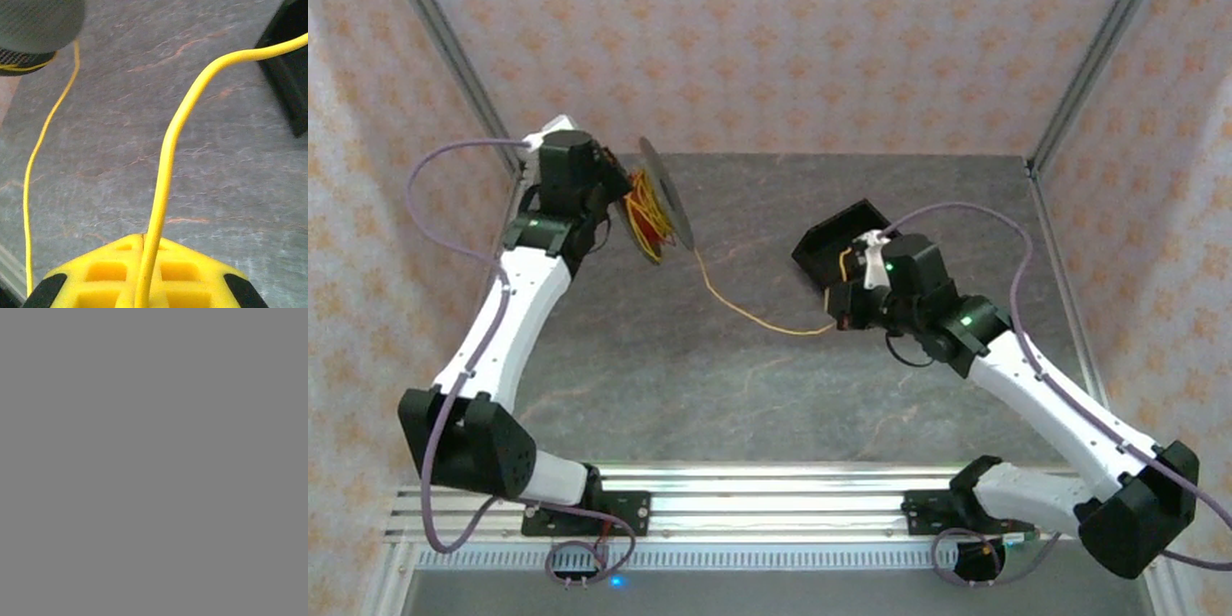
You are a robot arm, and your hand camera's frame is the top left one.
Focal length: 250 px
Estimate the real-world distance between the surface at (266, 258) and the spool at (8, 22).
It's about 339 mm.
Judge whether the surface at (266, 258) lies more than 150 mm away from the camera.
Yes.
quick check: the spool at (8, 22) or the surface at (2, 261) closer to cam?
Looks like the spool at (8, 22).
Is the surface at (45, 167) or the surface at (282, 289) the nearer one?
The surface at (282, 289), by the look of it.
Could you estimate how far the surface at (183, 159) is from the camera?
It's about 340 mm away.
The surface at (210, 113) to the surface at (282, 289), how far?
Straight line: 213 mm.
